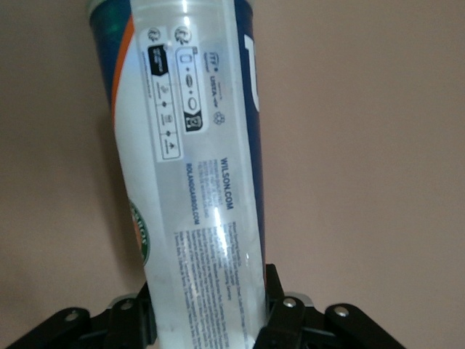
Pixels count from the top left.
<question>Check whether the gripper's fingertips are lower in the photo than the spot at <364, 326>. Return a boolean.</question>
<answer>False</answer>
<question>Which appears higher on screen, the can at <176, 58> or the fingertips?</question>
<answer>The can at <176, 58></answer>
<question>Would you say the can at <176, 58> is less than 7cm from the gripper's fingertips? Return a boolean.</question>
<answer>False</answer>
